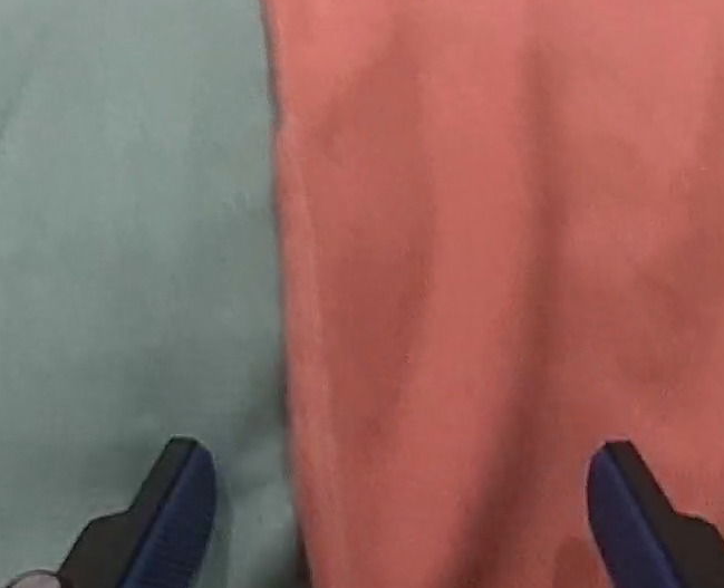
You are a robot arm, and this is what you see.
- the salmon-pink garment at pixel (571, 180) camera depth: 16.3 cm
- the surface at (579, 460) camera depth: 12.9 cm
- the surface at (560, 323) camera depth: 14.1 cm
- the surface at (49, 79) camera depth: 16.9 cm
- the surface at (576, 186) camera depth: 16.3 cm
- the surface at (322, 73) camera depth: 16.8 cm
